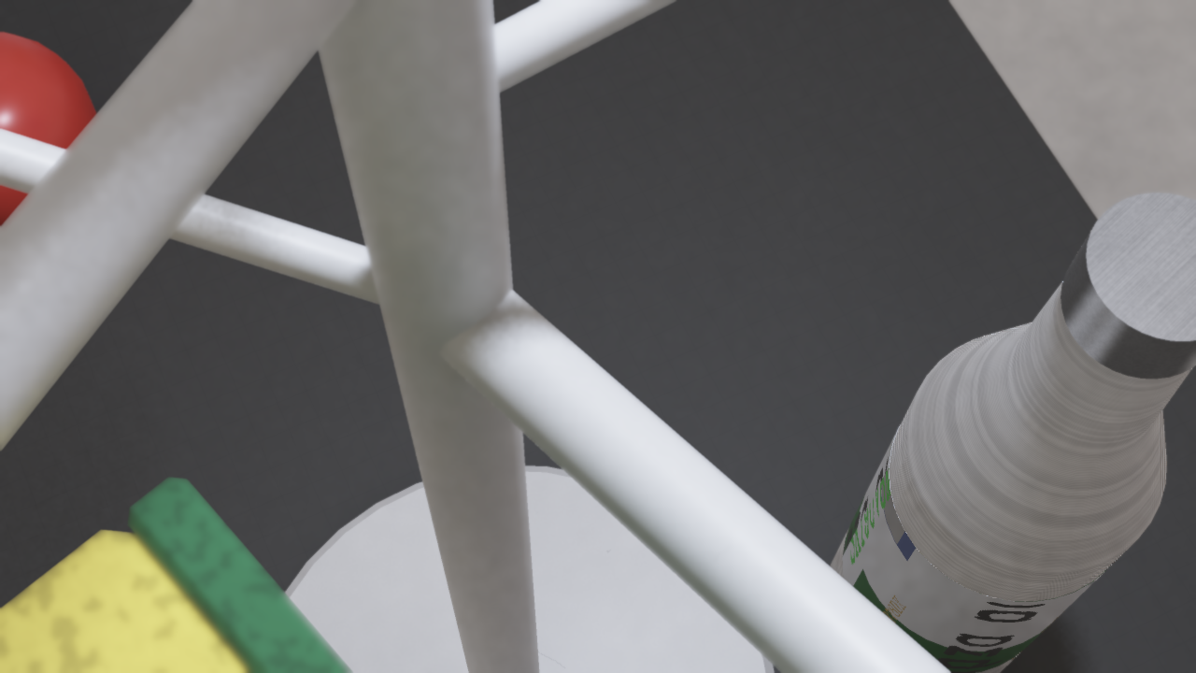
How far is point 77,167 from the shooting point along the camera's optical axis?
125mm

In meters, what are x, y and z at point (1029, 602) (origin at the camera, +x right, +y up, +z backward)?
(0.102, -0.063, -0.390)

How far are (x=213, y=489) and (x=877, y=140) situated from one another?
0.833 ft

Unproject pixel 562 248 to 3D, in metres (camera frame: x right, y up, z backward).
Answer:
(-0.012, 0.030, -0.556)

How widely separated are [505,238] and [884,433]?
0.344m

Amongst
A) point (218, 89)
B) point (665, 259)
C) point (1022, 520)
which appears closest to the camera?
point (218, 89)

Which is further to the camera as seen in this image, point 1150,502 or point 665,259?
point 665,259

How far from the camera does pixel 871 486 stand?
43.5cm

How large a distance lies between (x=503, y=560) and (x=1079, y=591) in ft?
0.525

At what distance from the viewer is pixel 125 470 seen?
52.1 cm

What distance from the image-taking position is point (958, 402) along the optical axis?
36.3cm

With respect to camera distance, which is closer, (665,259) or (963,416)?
(963,416)

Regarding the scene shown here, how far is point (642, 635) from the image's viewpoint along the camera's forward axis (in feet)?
1.600

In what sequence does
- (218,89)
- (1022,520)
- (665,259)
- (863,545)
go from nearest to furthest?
(218,89)
(1022,520)
(863,545)
(665,259)

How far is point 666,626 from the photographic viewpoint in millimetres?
489

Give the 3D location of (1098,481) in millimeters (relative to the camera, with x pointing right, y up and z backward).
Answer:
(105, -30, -346)

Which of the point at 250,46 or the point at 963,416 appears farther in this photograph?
the point at 963,416

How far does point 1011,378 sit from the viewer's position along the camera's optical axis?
0.344 metres

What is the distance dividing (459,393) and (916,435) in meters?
0.174

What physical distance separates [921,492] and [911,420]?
0.017 m

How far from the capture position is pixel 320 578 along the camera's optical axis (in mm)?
493

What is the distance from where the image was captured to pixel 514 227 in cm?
55.9

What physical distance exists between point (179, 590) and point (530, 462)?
388 mm
